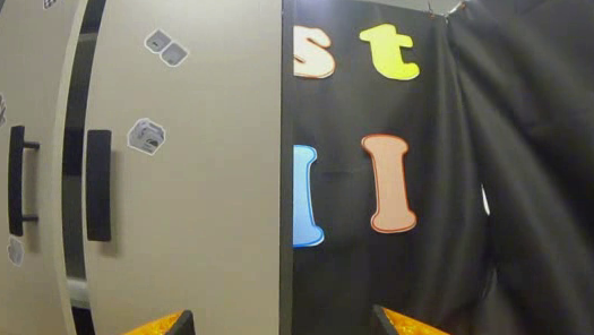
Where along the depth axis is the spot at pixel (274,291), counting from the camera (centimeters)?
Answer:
41.5 centimeters.
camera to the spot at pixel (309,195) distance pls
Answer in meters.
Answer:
0.927 meters.
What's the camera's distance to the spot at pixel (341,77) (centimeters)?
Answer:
107.2 centimeters.
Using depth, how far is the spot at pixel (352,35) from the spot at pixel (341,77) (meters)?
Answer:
0.217 meters.
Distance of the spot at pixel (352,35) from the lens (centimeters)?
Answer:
114.9 centimeters.
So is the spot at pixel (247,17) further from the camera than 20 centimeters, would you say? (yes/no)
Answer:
Yes.
